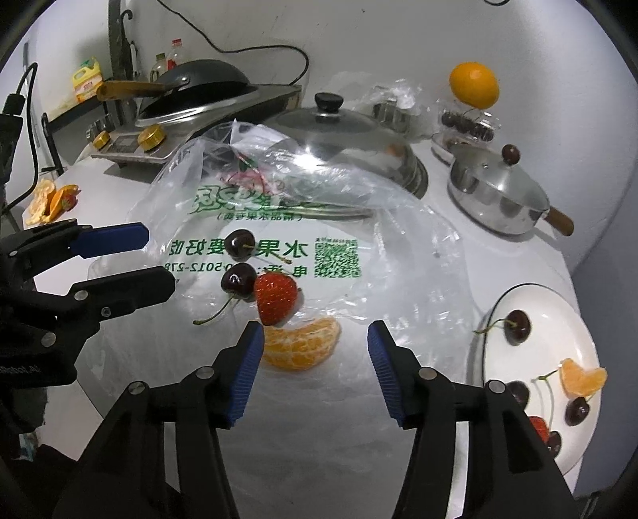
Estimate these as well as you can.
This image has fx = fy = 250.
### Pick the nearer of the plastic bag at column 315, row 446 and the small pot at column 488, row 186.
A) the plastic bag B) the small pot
A

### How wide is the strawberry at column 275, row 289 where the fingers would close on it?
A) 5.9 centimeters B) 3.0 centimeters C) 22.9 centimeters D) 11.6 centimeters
B

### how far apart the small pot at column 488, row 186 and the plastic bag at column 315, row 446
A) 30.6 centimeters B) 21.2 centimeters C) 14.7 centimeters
A

